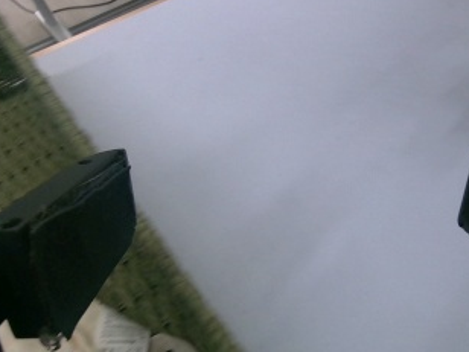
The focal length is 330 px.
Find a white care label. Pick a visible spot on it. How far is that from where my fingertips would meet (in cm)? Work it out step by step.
Where the fingertips would meet: at (305, 175), depth: about 11.2 cm
White care label: at (122, 336), depth: about 18.4 cm
Forward = object depth - fingertip depth = 18.4 - 11.2 = 7.2 cm
Right of the fingertips: about -9.6 cm
Down from the fingertips: about 9.1 cm
Straight-line distance = sqrt(forward^2 + right^2 + down^2) = sqrt(7.2^2 + (-9.6)^2 + 9.1^2) = 15.1 cm
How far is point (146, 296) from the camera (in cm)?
21.1
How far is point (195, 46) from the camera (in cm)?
36.7
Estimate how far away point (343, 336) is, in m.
0.20
